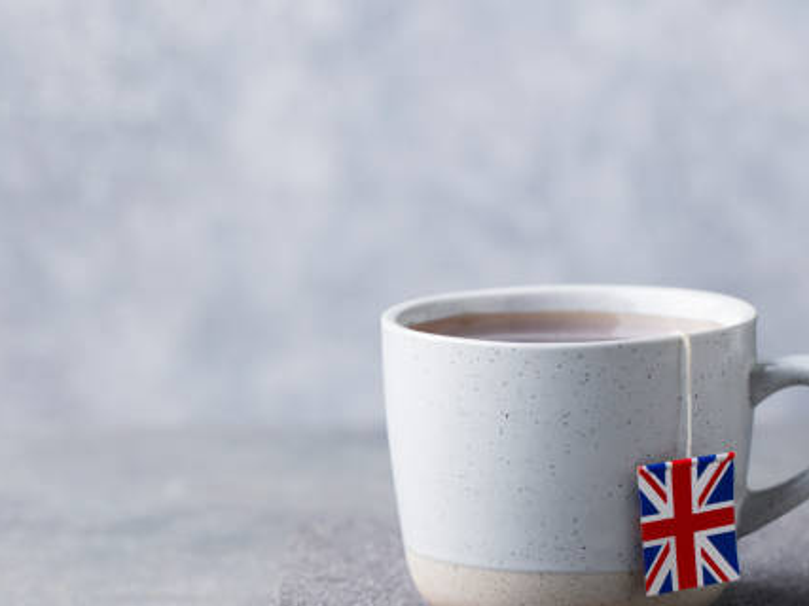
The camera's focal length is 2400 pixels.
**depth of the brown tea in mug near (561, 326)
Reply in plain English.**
The range from the camera to the brown tea in mug near (561, 326) is 63.6 cm.

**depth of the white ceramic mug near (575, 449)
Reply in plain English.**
The range from the camera to the white ceramic mug near (575, 449) is 57.2 cm.

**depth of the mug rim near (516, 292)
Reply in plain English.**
The range from the camera to the mug rim near (516, 292) is 63.8 cm.

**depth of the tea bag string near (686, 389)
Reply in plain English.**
The range from the camera to the tea bag string near (686, 389) is 57.3 cm.

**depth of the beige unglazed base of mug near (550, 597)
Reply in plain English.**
The range from the camera to the beige unglazed base of mug near (550, 597) is 58.0 cm.

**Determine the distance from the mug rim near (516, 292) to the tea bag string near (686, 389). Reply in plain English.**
Straight-line distance, the mug rim near (516, 292) to the tea bag string near (686, 389): 7.9 cm.

